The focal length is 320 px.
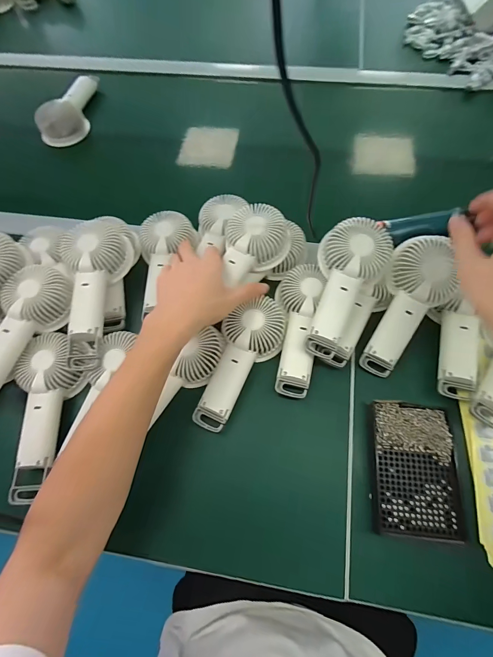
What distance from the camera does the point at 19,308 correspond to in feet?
1.289

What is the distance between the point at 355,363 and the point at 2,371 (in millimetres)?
439

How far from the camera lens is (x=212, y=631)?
0.387 m

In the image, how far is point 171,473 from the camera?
0.382 meters

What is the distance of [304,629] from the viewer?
375 millimetres

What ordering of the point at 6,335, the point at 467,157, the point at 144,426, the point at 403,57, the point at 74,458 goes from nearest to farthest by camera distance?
the point at 74,458 → the point at 144,426 → the point at 6,335 → the point at 403,57 → the point at 467,157

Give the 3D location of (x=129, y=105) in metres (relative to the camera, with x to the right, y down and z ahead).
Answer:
(-0.256, -0.486, 0.689)

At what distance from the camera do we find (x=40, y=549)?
253 millimetres

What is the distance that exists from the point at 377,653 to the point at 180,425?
376 mm

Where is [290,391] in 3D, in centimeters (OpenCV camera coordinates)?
(5.5, 7.8, 39.2)

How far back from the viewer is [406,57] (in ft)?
2.201

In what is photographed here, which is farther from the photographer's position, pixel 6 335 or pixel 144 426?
pixel 6 335

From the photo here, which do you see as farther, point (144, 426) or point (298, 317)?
point (298, 317)

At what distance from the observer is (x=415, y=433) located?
363mm

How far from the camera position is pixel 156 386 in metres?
0.311

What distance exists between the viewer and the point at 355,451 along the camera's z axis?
378 mm

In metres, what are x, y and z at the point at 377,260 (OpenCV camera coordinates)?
(0.160, -0.084, 0.386)

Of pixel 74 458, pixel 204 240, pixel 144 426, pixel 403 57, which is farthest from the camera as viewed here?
pixel 403 57

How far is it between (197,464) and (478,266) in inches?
14.59

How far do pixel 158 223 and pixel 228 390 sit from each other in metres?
0.261

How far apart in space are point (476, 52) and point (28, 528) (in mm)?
1008

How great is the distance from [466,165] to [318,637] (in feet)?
3.195

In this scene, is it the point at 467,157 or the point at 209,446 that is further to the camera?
the point at 467,157
